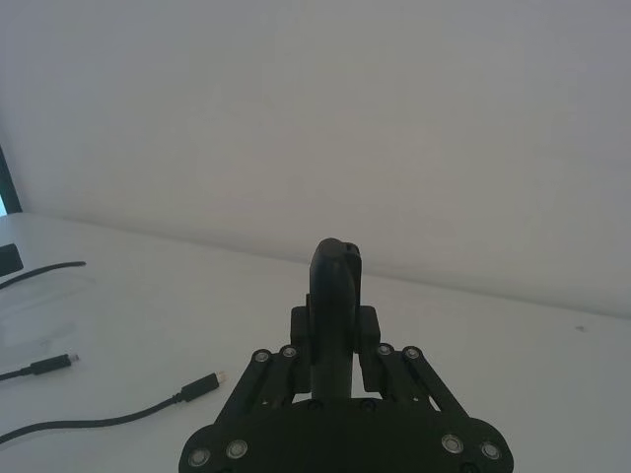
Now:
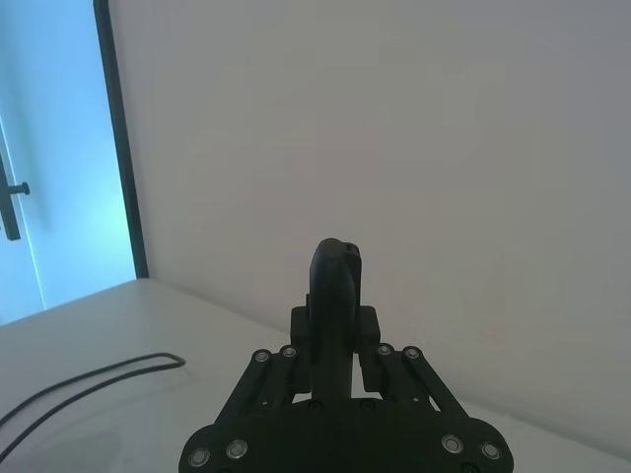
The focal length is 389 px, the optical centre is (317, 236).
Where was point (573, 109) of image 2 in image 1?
[389, 30]
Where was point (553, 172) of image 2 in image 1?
[379, 81]
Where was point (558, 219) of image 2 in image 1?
[384, 117]
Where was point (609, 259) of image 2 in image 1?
[418, 145]
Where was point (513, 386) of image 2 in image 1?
[363, 252]
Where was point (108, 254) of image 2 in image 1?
out of view
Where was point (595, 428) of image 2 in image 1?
[415, 270]
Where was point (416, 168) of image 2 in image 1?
[279, 80]
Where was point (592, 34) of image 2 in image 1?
out of view
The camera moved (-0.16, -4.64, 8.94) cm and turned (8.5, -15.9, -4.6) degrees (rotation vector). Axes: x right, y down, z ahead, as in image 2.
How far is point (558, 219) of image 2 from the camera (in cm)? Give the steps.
Same point in image 1: (384, 117)
Lens distortion: small
Corrected for the turn = (384, 117) rotated by (-8.5, 15.9, 4.6) degrees = (507, 180)
Parallax in x = 507 - 558 = -51 px
Pixels from centre = 507 - 317 = 190 px
Depth = (focal length · move right - pixels from centre · move ahead) / parallax = (389 · (-0.16) - 190 · 8.94) / (-51) = (-62.24 - 1698.6) / (-51) = -1760.84 / (-51) = 34.5 cm
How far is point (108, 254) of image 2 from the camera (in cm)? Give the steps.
Same point in image 1: out of view, so can't triangulate
Depth by eye ≈ 89.6 cm
